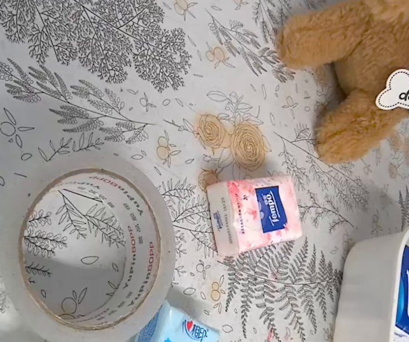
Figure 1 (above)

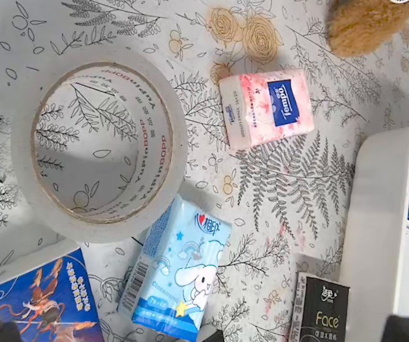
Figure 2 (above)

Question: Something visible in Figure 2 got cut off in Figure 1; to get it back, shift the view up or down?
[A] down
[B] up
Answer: A

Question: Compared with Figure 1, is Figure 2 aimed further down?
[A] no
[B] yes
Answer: B

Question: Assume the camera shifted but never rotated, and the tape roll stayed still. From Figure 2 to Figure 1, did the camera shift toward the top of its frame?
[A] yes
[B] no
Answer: A

